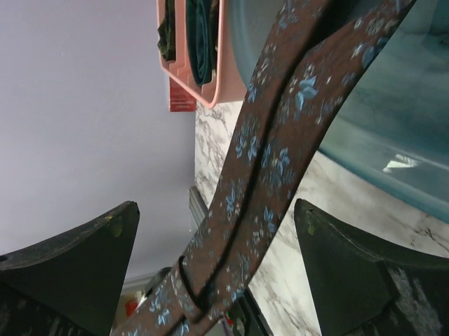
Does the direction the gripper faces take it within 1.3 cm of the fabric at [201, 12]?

Nope.

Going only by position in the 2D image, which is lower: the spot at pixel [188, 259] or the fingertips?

The spot at pixel [188, 259].

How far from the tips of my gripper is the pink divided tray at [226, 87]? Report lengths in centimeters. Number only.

11.5

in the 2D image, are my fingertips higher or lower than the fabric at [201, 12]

Lower.

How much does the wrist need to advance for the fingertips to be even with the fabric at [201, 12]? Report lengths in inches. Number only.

8.2

